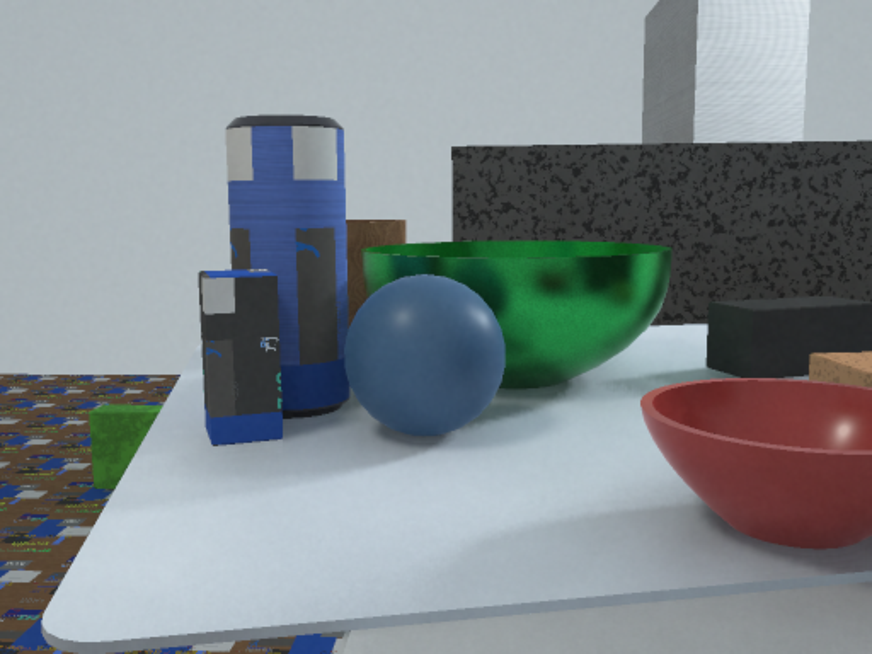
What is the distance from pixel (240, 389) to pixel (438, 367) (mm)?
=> 83
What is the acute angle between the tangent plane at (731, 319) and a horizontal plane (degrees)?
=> 90
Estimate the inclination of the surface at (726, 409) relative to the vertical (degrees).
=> 28
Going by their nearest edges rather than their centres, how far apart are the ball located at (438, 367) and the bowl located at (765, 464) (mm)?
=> 74
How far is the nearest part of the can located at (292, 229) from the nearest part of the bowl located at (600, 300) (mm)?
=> 19
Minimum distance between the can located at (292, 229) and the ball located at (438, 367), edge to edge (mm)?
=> 21
